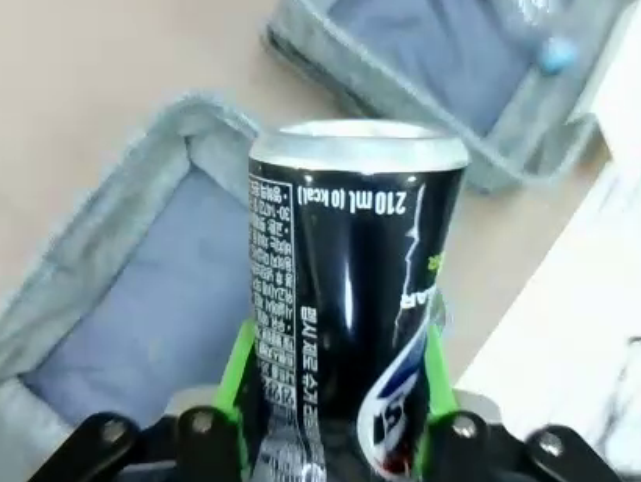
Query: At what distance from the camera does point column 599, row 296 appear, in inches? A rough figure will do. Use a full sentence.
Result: The estimated depth of point column 599, row 296 from the camera is 23 in.
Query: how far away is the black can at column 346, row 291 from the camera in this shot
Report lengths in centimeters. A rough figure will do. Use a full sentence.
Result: From the lens, the black can at column 346, row 291 is about 12 cm away.
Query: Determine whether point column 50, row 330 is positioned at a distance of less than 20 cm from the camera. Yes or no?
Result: no
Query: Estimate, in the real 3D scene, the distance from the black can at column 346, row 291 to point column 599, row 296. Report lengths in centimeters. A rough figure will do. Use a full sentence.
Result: From the black can at column 346, row 291 to point column 599, row 296 it is 57 cm.
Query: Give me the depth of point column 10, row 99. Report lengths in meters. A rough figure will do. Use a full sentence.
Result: The depth of point column 10, row 99 is 0.40 m.
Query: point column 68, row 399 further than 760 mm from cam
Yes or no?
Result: no
